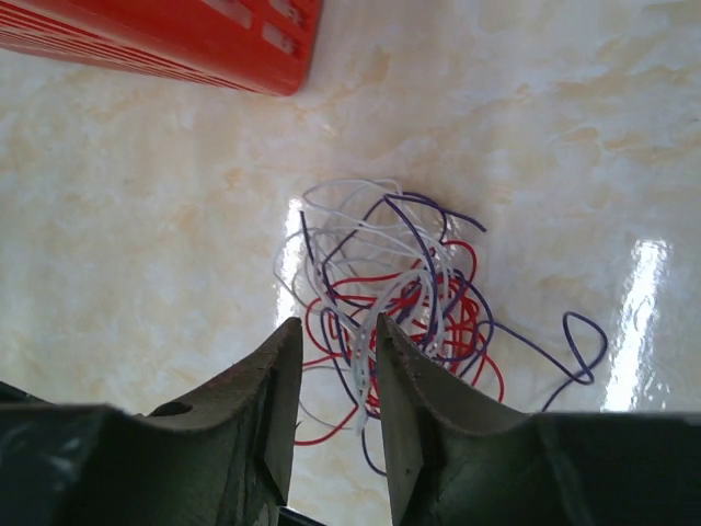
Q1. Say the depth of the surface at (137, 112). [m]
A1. That's 0.303 meters.

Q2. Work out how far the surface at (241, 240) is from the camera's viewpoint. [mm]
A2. Somewhere near 277 millimeters.

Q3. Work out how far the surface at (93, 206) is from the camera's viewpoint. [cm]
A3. 32.8 centimeters, roughly.

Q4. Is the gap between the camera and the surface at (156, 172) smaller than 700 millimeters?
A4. Yes.

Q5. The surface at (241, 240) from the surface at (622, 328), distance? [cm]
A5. roughly 21.7 centimeters

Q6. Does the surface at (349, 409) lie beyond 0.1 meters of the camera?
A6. Yes.

